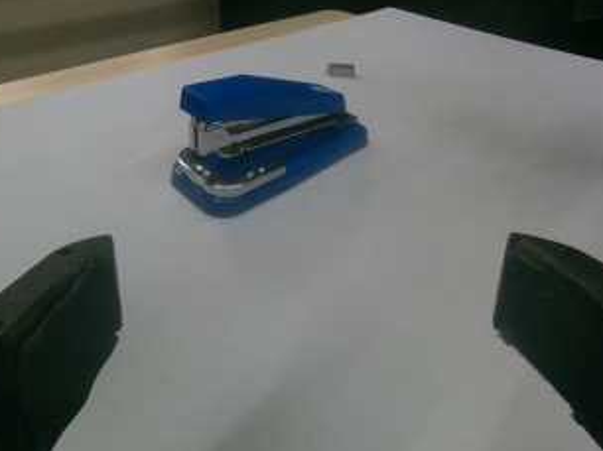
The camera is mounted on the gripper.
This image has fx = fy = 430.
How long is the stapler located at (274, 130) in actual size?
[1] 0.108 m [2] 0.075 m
[1] 0.108 m
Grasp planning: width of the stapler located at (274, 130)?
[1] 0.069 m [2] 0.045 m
[1] 0.069 m
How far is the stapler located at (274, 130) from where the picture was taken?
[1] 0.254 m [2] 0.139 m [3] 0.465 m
[1] 0.254 m
